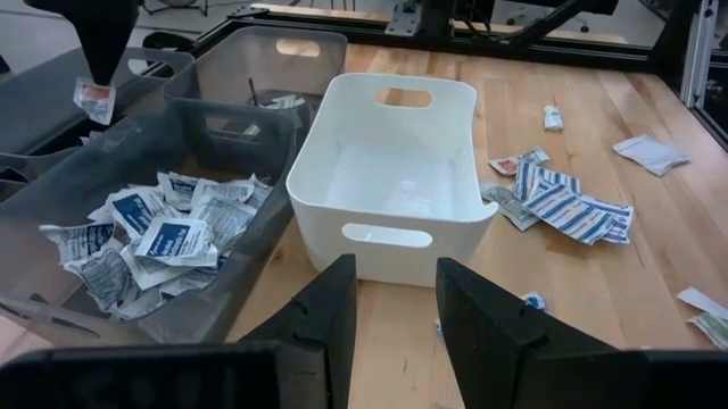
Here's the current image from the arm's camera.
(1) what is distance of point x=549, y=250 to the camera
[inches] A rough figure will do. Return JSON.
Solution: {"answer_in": 12}
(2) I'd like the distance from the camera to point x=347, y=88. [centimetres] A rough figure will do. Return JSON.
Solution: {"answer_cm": 37}
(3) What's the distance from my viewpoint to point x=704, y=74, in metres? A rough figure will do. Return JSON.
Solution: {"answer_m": 0.52}
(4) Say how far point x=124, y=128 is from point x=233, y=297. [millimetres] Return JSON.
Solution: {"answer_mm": 169}
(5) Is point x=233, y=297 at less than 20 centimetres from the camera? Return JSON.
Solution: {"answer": false}
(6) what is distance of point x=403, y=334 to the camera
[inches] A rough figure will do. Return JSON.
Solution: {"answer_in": 10}
